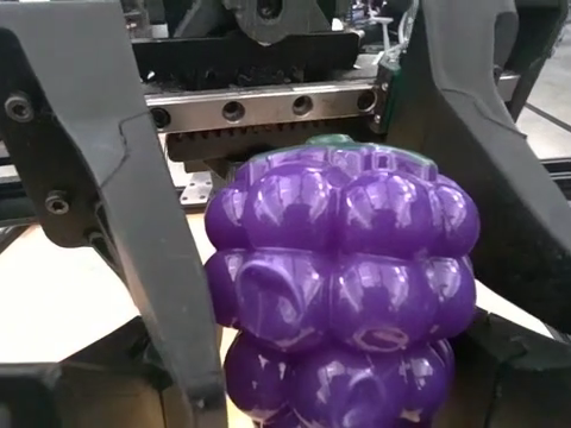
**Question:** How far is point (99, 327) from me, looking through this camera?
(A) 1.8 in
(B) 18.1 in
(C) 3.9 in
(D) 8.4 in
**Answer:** (B) 18.1 in

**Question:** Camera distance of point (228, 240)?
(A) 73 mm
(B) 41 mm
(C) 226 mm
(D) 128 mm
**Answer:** (A) 73 mm

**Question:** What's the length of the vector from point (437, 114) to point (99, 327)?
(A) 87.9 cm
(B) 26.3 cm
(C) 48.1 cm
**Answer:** (C) 48.1 cm

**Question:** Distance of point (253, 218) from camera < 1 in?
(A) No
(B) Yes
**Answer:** (A) No

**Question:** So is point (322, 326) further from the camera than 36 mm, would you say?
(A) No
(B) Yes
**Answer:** (B) Yes

